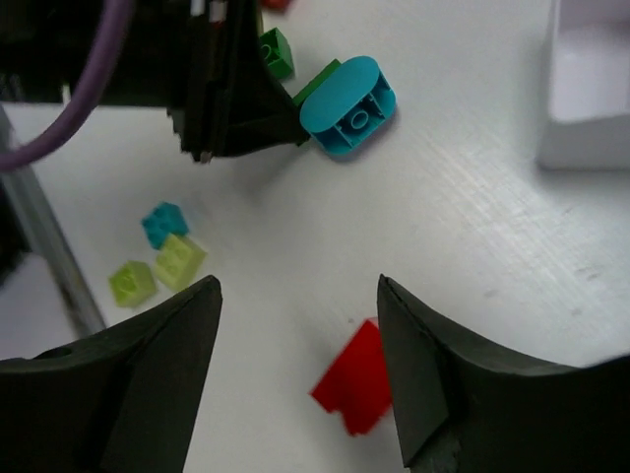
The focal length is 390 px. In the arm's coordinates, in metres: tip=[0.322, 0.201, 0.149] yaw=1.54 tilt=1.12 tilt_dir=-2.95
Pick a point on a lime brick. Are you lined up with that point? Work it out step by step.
Lime brick: at (180, 258)
Where the gripper would land if lowered straight down: (386, 299)
Error right in the picture ≈ -0.171 m
Error up in the picture ≈ 0.035 m
Picture right, in the arm's axes = (cos(yaw), sin(yaw)) = (cos(1.54), sin(1.54)) = (0.031, 1.000)
Picture up, in the arm's axes = (-sin(yaw), cos(yaw)) = (-1.000, 0.031)
Move = error right × picture right + error up × picture up = -0.171 × (0.031, 1.000) + 0.035 × (-1.000, 0.031) = (-0.040, -0.170) m
New position = tip + move = (0.322, 0.201) + (-0.040, -0.170) = (0.282, 0.031) m
Length of the move = √((-0.040)² + (-0.170)²) = 0.175 m
Lined up (within 0.02 m)? 0.175 ≥ 0.02, so no
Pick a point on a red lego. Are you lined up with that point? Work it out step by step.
Red lego: at (352, 388)
Where the gripper would land if lowered straight down: (386, 299)
Error right in the picture ≈ -0.014 m
Error up in the picture ≈ -0.056 m
Picture right, in the arm's axes = (cos(yaw), sin(yaw)) = (cos(1.54), sin(1.54)) = (0.031, 1.000)
Picture up, in the arm's axes = (-sin(yaw), cos(yaw)) = (-1.000, 0.031)
Move = error right × picture right + error up × picture up = -0.014 × (0.031, 1.000) + (-0.056) × (-1.000, 0.031) = (0.056, -0.016) m
New position = tip + move = (0.322, 0.201) + (0.056, -0.016) = (0.378, 0.185) m
Length of the move = √(0.056² + (-0.016)²) = 0.058 m
Lined up (within 0.02 m)? 0.058 ≥ 0.02, so no
